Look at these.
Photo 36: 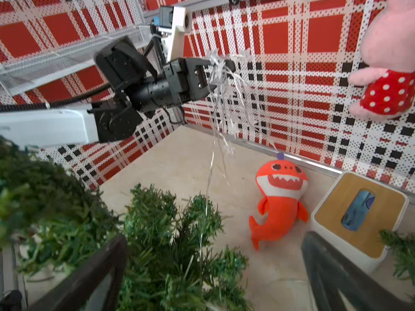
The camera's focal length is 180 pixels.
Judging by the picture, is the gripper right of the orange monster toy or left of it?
Left
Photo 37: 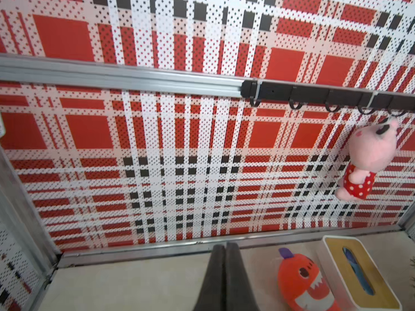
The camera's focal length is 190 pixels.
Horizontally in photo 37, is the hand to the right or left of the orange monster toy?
Left
